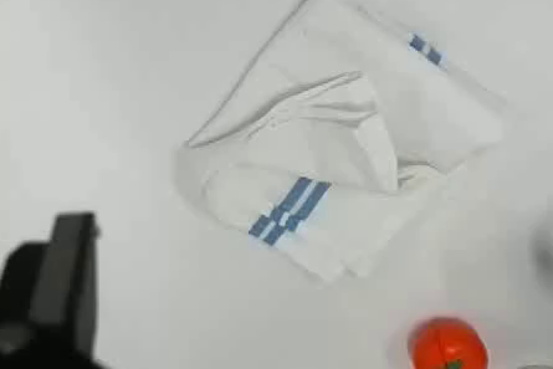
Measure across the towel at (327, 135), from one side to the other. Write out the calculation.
Real size ≈ 17.3 cm
Edges: (248, 71), (419, 209)
Size in the image = √((419 − 248)² + (209 − 71)²) = 220 px
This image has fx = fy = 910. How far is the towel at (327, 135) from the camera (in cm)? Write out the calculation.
Distance from the camera = focal length × real size ÷ size in the image = 910 × 17.3 ÷ 220 = 71.6 cm
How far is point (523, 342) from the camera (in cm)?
76.2
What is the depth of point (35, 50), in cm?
70.3
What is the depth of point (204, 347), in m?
0.83
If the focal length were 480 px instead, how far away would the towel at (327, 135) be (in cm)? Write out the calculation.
Distance from the camera = focal length × real size ÷ size in the image = 480 × 17.3 ÷ 220 = 37.7 cm
